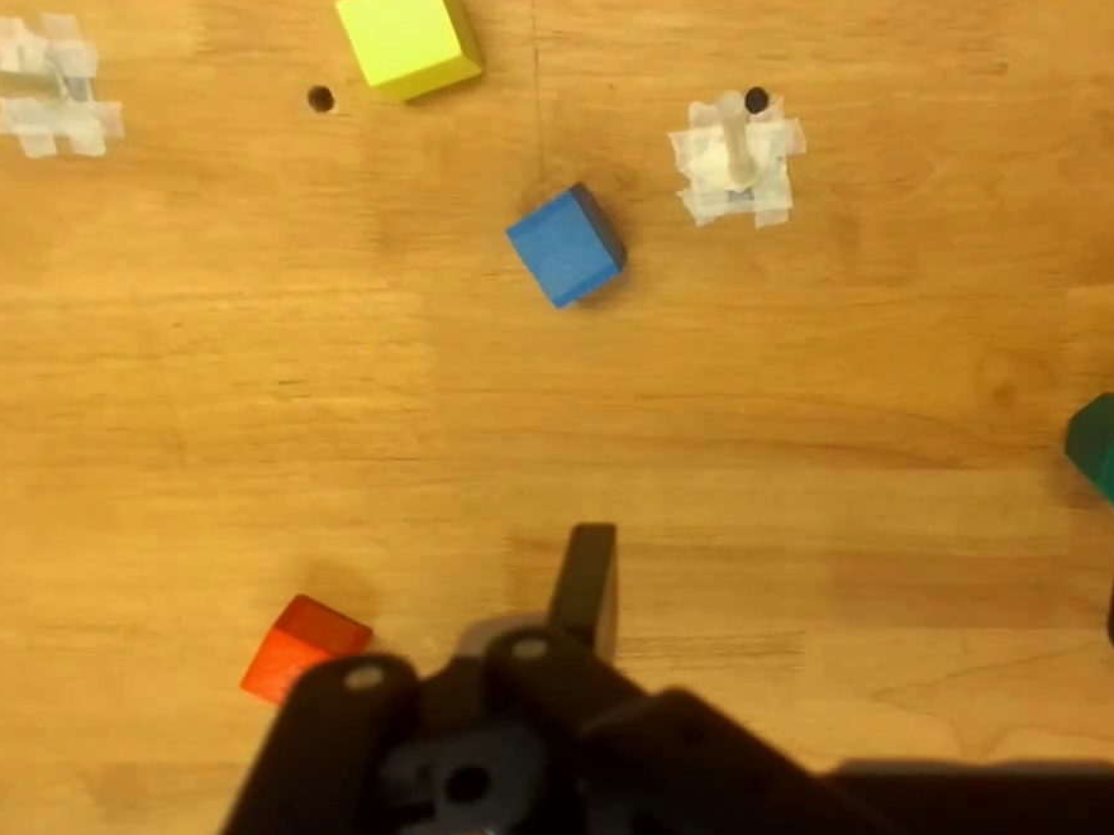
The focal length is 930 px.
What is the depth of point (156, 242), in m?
0.363
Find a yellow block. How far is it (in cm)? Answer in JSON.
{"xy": [410, 34], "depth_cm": 30.8}
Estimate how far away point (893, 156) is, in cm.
34.5
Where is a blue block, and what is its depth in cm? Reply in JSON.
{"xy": [567, 246], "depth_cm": 33.1}
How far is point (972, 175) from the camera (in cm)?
34.7
